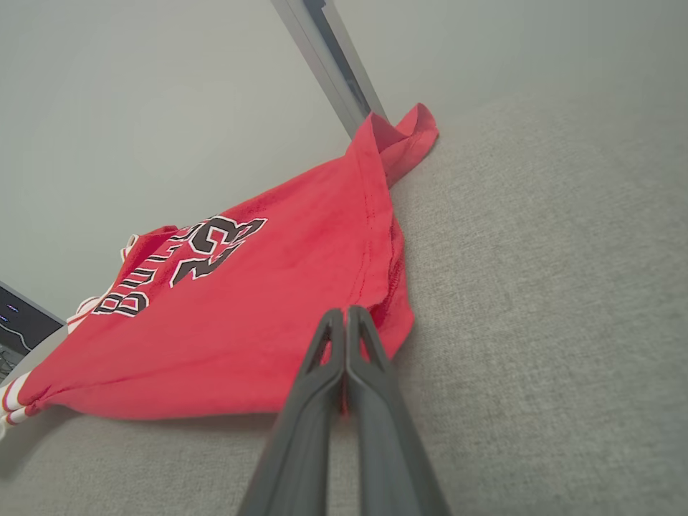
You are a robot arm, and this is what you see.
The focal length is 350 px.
### Camera distance of the surface at (209, 430)? [millimetres]
172 mm

### Measure how far the surface at (342, 489) and the surface at (155, 350) are from each other. [millimetres]
162 mm

### Which is the closer of the two, the surface at (145, 182) or the surface at (155, 350)?
The surface at (155, 350)

